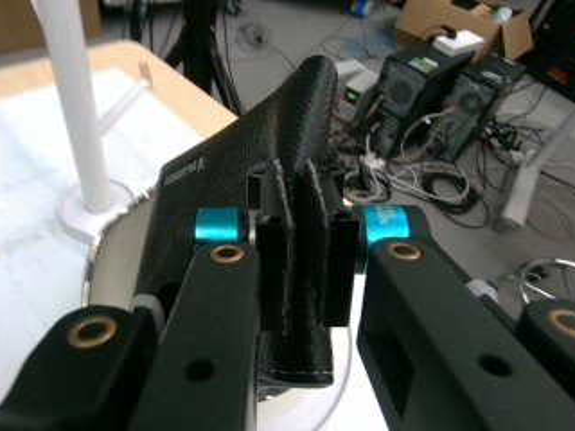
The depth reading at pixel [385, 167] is 1.5m.
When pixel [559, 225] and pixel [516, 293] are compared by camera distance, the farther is pixel [559, 225].
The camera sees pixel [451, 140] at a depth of 1.5m.
